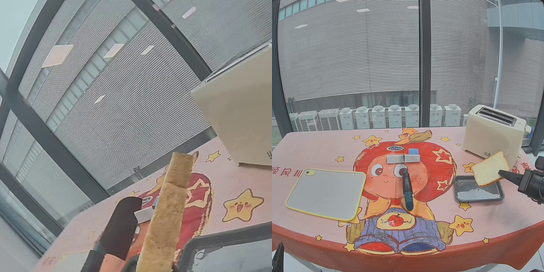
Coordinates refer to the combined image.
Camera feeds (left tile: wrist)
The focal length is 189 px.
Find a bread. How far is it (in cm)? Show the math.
Pixel: (163, 220)
Endpoints: (151, 218), (181, 225)
Apparent size = sqrt((181 - 151)**2 + (225 - 218)**2) = 31 px
Physical size ~ 1.4 cm
Distance = focal length * physical size / apparent size = 189 * 1.4 / 31 = 8.5 cm
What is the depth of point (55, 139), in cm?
176.6
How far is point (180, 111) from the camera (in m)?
1.267
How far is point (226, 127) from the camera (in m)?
0.279
